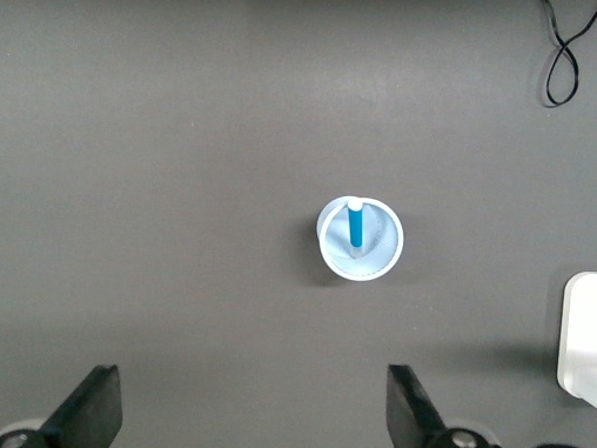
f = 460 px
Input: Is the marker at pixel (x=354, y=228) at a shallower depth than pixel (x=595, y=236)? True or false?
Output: true
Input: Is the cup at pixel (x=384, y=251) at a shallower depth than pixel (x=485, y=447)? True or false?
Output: false
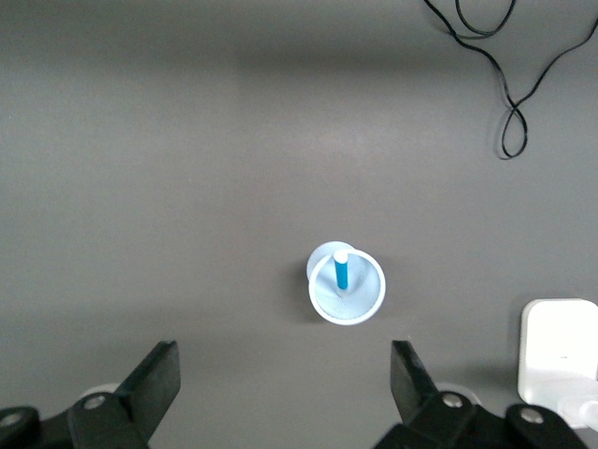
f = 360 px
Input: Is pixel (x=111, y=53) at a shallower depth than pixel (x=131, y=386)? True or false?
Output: false
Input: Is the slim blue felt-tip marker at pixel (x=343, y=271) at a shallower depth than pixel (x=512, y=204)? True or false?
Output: true
